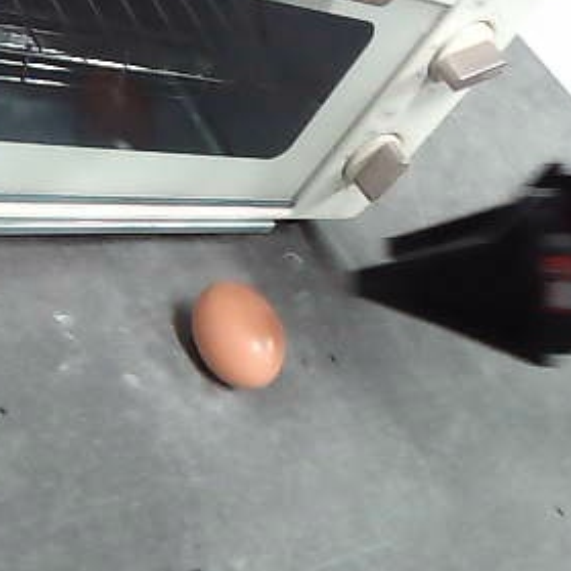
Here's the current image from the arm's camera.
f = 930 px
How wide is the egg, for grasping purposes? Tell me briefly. Probably around 0.045 m.
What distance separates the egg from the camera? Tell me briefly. The depth is 0.462 m.
